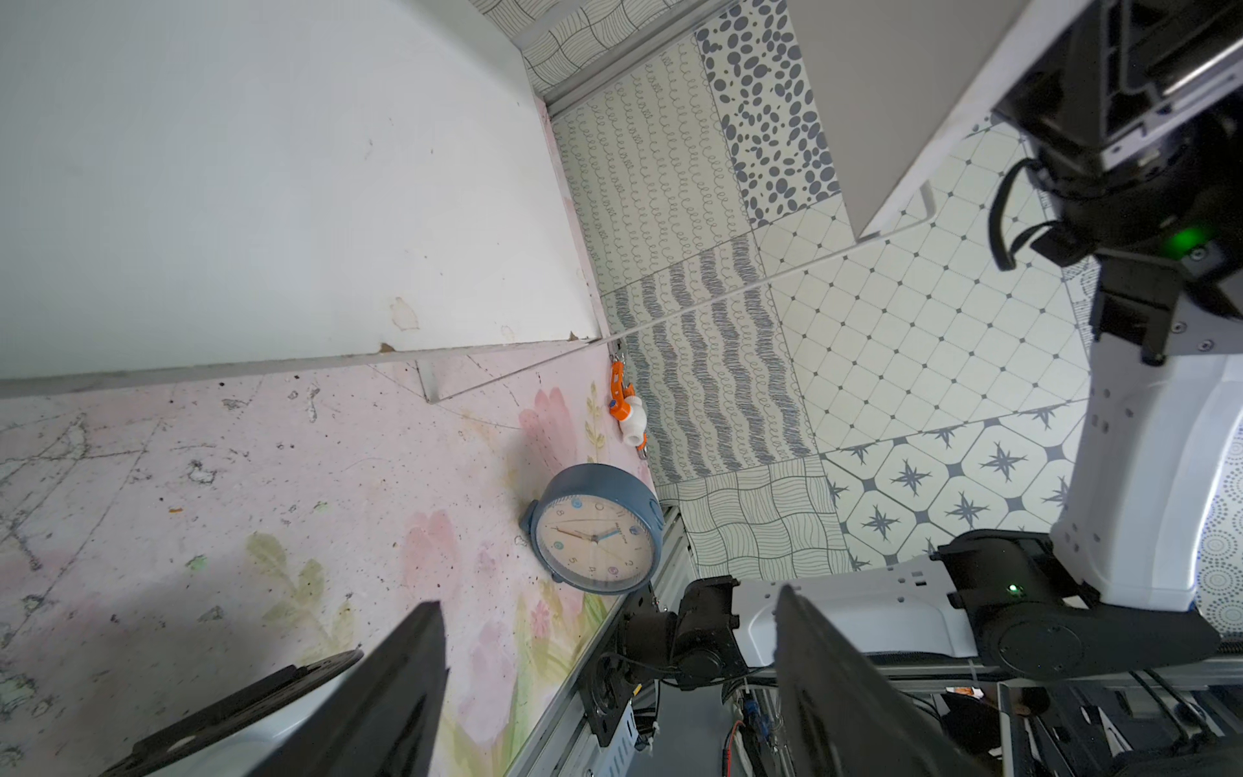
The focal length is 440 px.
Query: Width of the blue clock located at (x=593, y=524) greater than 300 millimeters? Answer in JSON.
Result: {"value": false}
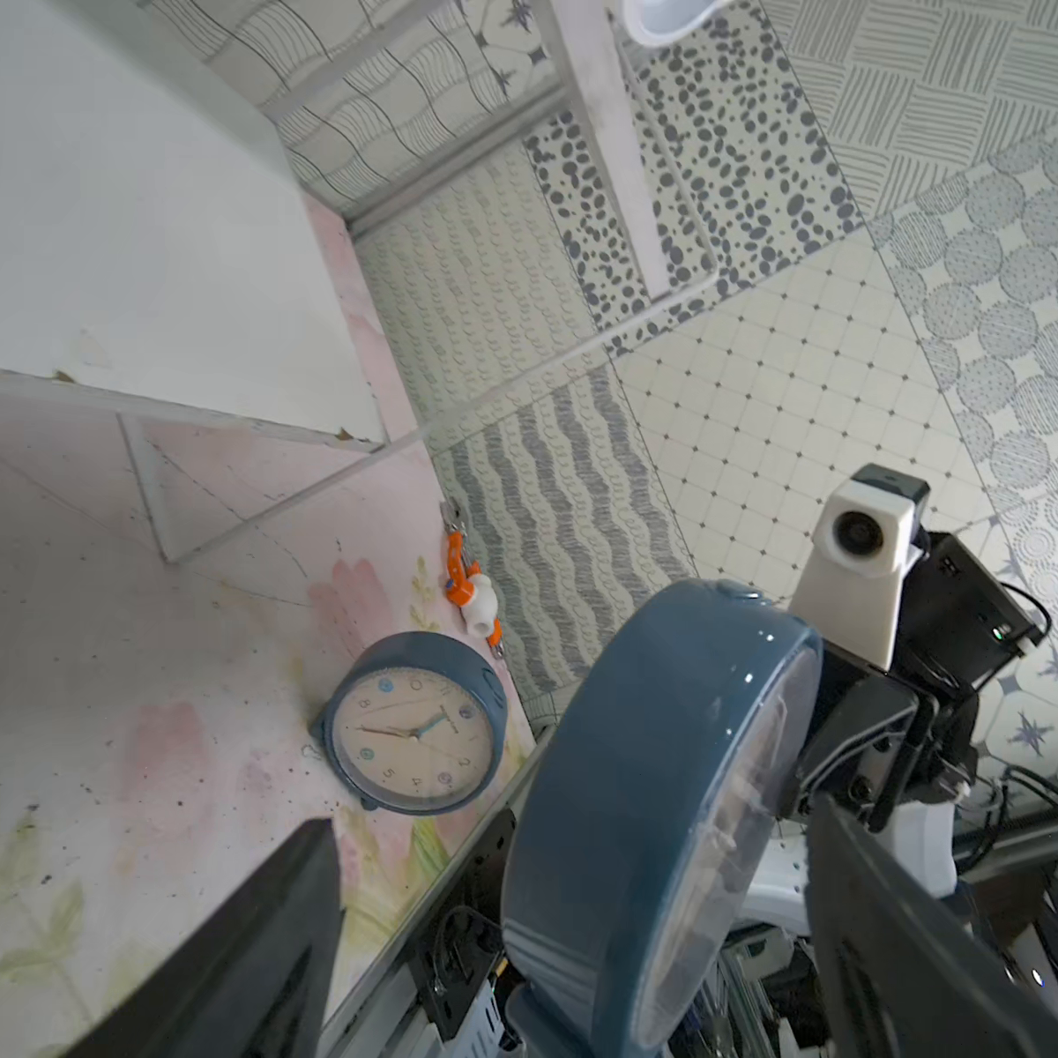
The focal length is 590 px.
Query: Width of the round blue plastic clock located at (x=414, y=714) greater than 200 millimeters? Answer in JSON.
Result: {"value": false}
